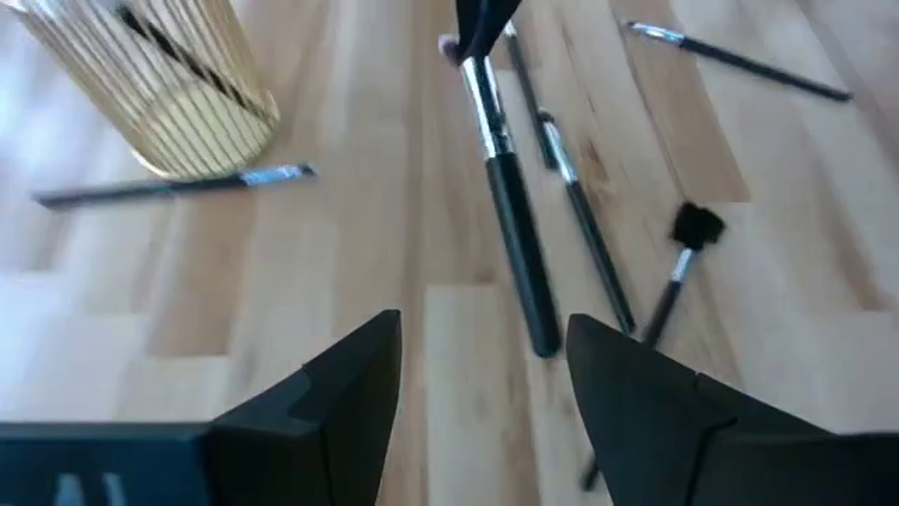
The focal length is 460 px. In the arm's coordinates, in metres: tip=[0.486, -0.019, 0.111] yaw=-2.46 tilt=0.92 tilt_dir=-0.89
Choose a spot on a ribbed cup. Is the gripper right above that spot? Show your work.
Ribbed cup: pixel (176, 76)
Going straight down, the gripper lands at: (478, 426)
Gap right in the image ≈ -0.146 m
Gap up in the image ≈ 0.153 m
Image right, in the arm's axes = (cos(yaw), sin(yaw)) = (cos(-2.46), sin(-2.46)) = (-0.777, -0.630)
Image up, in the arm's axes = (-sin(yaw), cos(yaw)) = (0.630, -0.777)
Move = gap right × image right + gap up × image up = -0.146 × (-0.777, -0.630) + 0.153 × (0.630, -0.777) = (0.210, -0.027) m
Target = tip + move = (0.486, -0.019) + (0.210, -0.027) = (0.696, -0.046) m
Length of the move = √(0.210² + (-0.027)²) = 0.212 m
Lined up (within 0.02 m)? 0.212 ≥ 0.02, so no
